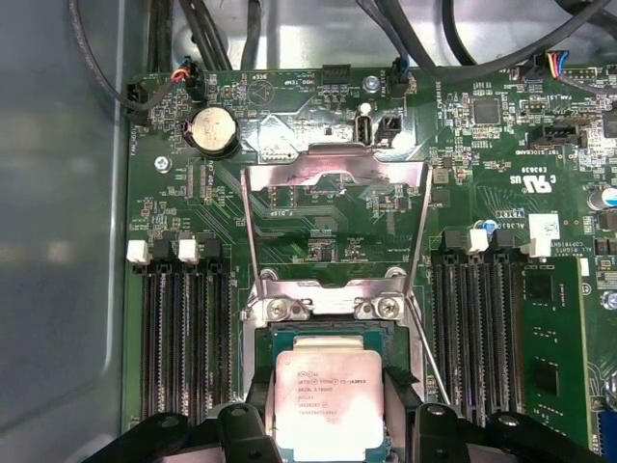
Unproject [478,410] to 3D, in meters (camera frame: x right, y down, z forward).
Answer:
(0.072, 0.073, 0.158)

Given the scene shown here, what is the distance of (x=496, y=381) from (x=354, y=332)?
0.208 ft

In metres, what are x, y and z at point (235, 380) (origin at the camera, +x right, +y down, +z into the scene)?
(-0.030, 0.061, 0.162)

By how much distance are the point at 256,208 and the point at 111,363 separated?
3.49 inches

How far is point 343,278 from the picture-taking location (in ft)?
0.545

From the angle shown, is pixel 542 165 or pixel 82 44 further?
pixel 542 165

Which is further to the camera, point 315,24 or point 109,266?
point 315,24

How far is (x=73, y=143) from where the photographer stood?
138 millimetres

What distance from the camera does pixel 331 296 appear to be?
0.537ft

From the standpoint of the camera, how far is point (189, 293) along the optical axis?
16.4cm

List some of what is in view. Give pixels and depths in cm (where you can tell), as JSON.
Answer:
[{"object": "cpu", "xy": [330, 399], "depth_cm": 15.1}, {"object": "cover", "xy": [290, 169]}]

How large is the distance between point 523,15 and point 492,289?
0.463ft

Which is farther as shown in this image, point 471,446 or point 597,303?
point 597,303

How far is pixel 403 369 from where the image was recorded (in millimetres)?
153

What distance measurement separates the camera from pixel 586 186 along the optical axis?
169 mm

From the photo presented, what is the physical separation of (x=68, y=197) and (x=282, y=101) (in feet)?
0.316

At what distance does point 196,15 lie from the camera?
187 mm

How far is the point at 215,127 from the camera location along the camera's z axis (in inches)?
6.59
